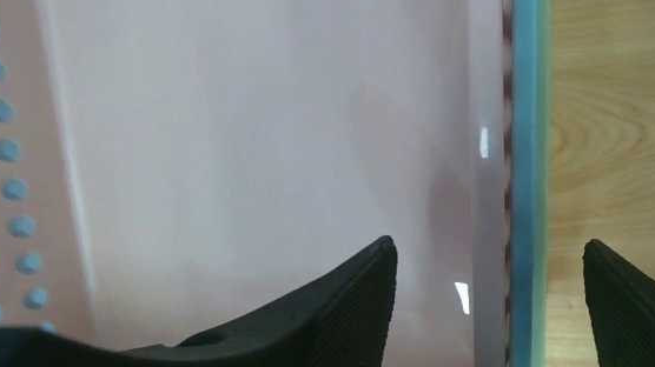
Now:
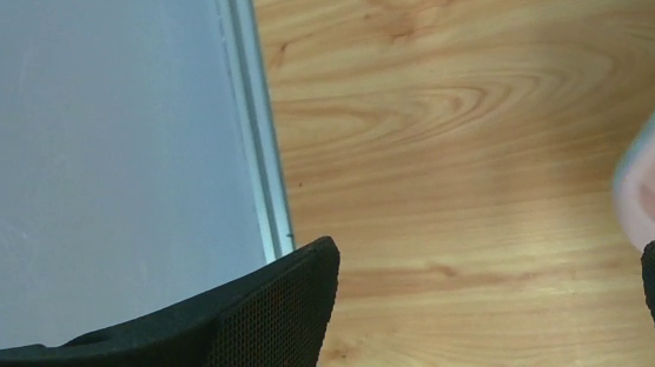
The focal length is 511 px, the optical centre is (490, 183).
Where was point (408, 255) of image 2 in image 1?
hidden
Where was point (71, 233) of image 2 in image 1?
out of view
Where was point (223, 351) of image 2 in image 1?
on the gripper
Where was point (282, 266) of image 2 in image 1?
on the gripper
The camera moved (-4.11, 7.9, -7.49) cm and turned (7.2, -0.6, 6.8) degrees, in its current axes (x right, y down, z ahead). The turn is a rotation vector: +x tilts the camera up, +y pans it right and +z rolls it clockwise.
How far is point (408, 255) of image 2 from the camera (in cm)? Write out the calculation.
Same point in image 1: hidden, so can't triangulate
Depth by eye ≈ 35.6 cm
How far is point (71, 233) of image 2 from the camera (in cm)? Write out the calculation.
Same point in image 1: out of view, so can't triangulate
Depth by eye ≈ 27.8 cm
